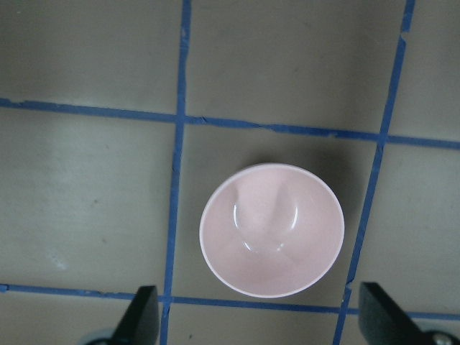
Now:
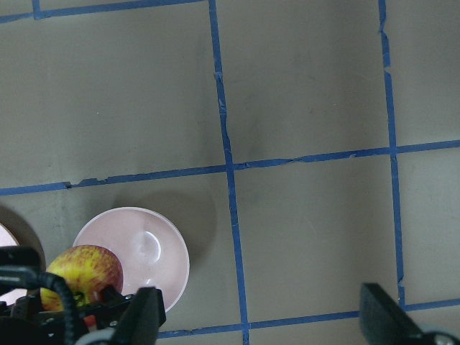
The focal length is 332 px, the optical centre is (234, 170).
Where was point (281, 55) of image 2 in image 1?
out of view
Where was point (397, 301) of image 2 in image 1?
[341, 303]
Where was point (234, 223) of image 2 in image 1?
[175, 187]
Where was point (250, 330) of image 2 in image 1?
[172, 304]
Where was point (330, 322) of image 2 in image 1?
[263, 311]
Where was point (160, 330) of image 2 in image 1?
[71, 287]
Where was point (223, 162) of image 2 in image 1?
[174, 111]
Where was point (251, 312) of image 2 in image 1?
[176, 285]
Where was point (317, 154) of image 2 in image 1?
[291, 124]
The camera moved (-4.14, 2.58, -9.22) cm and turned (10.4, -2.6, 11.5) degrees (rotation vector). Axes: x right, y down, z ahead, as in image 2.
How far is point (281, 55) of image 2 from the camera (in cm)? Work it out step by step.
Match in image 1: out of view, so can't triangulate
Estimated depth ≈ 46.7 cm
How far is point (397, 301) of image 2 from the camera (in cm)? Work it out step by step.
Match in image 1: (341, 303)
Lens distortion: small
With the camera's turn undone = (341, 303) rotated by (-10.4, 2.6, -11.5) degrees = (402, 353)
Parallax in y = 353 − 301 = 52 px
Pixels from centre = 353 − 170 = 183 px
Depth = (focal length × move down − pixels from centre × move ahead) ÷ parallax = (332 × 2.58 − 183 × (-9.22)) ÷ 52 = (856.56 − (-1687.26)) ÷ 52 = 2543.82 ÷ 52 = 48.9 cm
